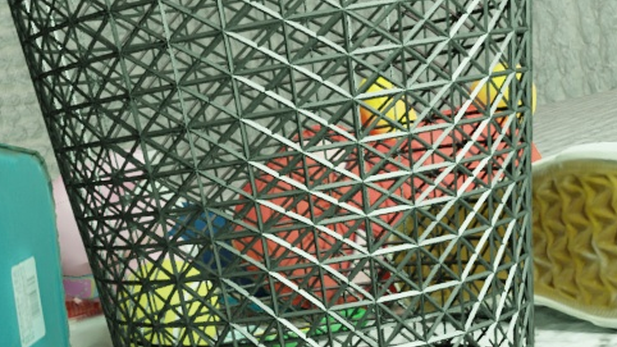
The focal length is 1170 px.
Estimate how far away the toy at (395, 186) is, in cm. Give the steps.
Edges: (229, 227), (509, 227)
Physical size across the view ≈ 18.0 cm
Apparent size = 509 − 229 = 280 px
Depth = focal length × physical size ÷ apparent size = 1170 × 18.0 ÷ 280 = 75.2 cm
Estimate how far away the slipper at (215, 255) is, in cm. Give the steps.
Edges: (129, 276), (310, 256)
Physical size across the view ≈ 14.1 cm
Apparent size = √((310 − 129)² + (276 − 256)²) = 182 px
Depth = focal length × physical size ÷ apparent size = 1170 × 14.1 ÷ 182 = 90.6 cm
